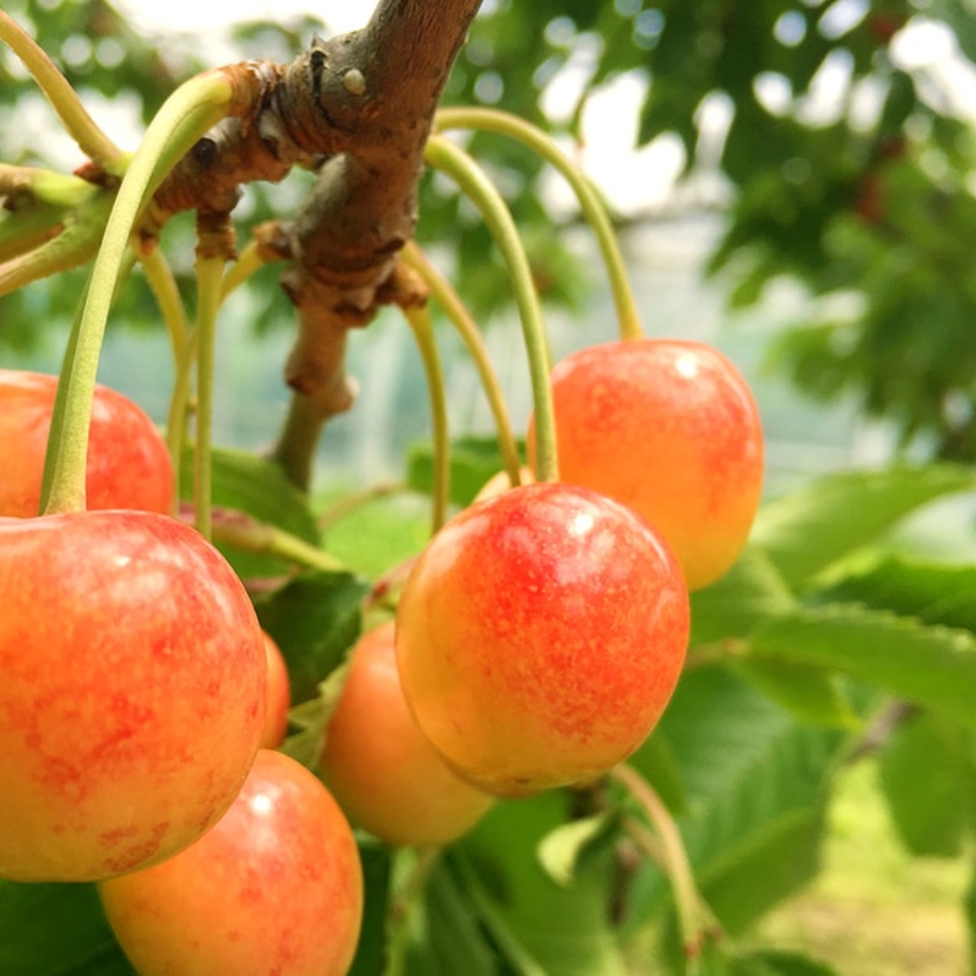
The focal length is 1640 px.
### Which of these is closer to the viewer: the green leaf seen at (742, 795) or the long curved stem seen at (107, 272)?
the long curved stem

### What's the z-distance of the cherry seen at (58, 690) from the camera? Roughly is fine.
approximately 9 cm

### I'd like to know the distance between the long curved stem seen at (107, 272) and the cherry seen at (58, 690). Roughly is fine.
approximately 3 cm

